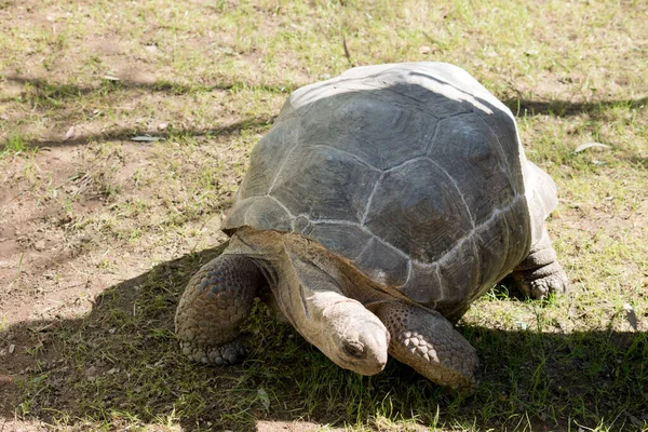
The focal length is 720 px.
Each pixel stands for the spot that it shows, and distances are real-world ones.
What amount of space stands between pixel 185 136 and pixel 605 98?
355cm

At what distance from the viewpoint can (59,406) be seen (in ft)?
11.8

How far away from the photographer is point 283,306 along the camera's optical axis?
365 centimetres

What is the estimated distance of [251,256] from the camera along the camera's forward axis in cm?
378

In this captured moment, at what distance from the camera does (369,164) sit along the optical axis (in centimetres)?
352

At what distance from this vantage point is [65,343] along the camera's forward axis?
3.96 m

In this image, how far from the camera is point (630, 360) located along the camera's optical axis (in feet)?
12.9

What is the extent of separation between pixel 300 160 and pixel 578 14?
15.7 feet

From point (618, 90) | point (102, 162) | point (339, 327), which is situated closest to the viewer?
point (339, 327)

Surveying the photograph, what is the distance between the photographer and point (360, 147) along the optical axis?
3574 mm

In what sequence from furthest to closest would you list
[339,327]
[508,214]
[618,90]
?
[618,90]
[508,214]
[339,327]

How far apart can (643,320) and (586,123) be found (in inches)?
85.1

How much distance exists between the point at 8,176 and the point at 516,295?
11.6 ft

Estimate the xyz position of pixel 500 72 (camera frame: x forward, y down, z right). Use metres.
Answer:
(6.42, -1.27, 1.57)

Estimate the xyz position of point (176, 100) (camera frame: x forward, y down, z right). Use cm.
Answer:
(588, -94, -120)

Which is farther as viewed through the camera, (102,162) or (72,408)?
(102,162)

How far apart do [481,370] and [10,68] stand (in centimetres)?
461

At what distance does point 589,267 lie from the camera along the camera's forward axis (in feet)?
15.1

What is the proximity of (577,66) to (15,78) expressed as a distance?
487cm

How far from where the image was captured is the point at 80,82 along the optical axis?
5941 mm

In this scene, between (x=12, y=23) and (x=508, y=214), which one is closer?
(x=508, y=214)

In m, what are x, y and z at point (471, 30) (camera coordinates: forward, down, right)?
(6.92, -1.78, 1.42)

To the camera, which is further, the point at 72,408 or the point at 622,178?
the point at 622,178
